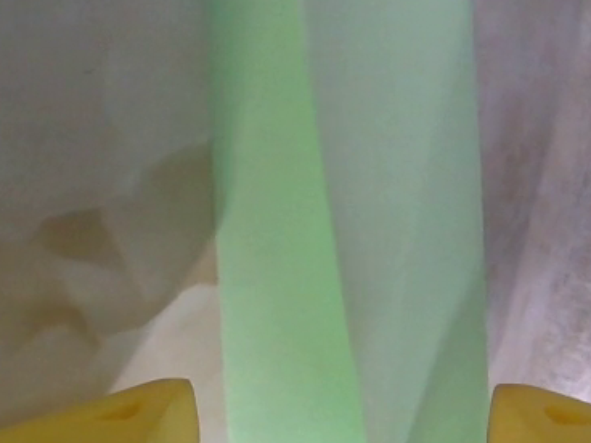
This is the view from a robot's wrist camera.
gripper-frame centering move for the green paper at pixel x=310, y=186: 0.5 centimetres to the left, 2.7 centimetres up.
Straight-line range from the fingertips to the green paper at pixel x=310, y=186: 3.5 centimetres.
